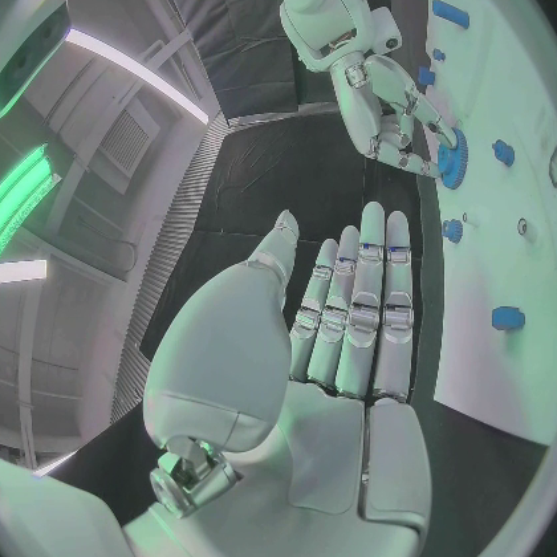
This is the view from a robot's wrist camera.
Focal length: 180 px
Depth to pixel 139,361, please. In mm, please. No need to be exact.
997
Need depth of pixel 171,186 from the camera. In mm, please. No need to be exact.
1536
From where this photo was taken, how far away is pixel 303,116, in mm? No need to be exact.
1026
